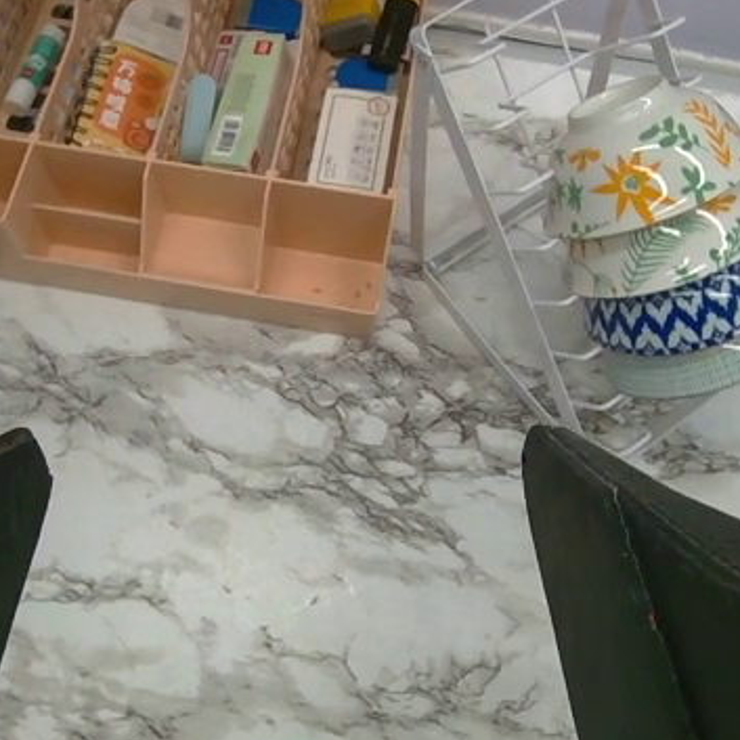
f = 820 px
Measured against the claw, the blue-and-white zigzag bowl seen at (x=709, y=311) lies right.
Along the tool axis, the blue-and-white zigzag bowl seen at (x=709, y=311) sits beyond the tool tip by 209 mm.
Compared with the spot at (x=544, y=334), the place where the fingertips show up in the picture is lower.
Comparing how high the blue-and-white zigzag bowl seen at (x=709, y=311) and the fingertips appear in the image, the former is higher.
